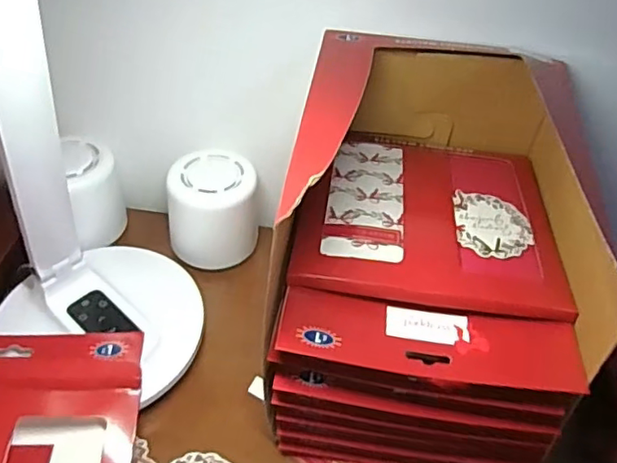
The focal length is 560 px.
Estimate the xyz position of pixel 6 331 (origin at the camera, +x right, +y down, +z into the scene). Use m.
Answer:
(-0.241, 0.079, 0.467)

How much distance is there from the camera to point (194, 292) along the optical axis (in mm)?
514

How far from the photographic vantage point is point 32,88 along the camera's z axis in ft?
1.14

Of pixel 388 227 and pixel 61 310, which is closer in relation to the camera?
pixel 388 227

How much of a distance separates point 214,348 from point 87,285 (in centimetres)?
12.1

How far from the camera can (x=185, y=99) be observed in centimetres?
56.2

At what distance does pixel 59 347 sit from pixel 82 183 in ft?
0.48

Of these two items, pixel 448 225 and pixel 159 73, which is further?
pixel 159 73

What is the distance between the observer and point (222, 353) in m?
0.49

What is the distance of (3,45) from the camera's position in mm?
315

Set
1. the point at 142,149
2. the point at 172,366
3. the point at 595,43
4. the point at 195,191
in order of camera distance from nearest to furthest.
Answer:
the point at 172,366 < the point at 195,191 < the point at 142,149 < the point at 595,43

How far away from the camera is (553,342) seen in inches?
14.60

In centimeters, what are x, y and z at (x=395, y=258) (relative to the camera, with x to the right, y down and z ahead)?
(6.1, 1.8, 39.8)

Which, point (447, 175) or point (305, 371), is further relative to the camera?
point (447, 175)

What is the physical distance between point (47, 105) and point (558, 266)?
0.37 metres

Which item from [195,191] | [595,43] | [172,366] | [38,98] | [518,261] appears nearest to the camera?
[38,98]

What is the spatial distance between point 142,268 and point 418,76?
29.9 cm

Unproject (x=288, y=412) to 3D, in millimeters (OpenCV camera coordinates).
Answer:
(-14, 129, 418)

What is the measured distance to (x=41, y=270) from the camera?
0.46 metres

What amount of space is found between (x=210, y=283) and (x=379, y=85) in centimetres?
23.6

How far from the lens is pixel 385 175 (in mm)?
469

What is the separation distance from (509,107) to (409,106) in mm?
88

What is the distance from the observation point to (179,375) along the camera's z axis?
0.46m
